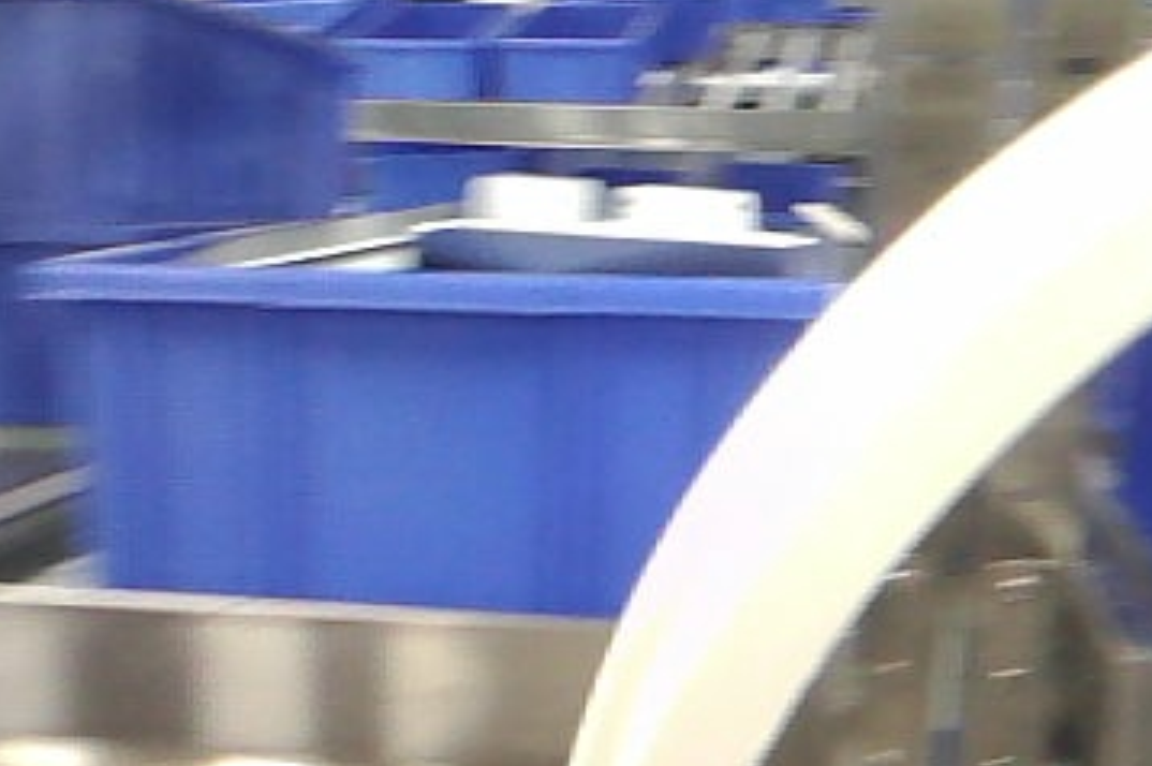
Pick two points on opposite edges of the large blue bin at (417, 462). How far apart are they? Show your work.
Physical span ≈ 15.5 cm
Edge pixels: (408, 602), (430, 271)
Apparent span = √((430 − 408)² + (602 − 271)²) = 332 px
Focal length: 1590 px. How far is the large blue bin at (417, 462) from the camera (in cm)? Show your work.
Depth = focal length × physical span ÷ apparent span = 1590 × 15.5 ÷ 332 = 74.2 cm
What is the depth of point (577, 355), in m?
0.69
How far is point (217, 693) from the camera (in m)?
0.73
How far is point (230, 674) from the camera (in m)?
0.72
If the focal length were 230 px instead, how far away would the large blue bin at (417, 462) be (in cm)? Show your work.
Depth = focal length × physical span ÷ apparent span = 230 × 15.5 ÷ 332 = 10.7 cm
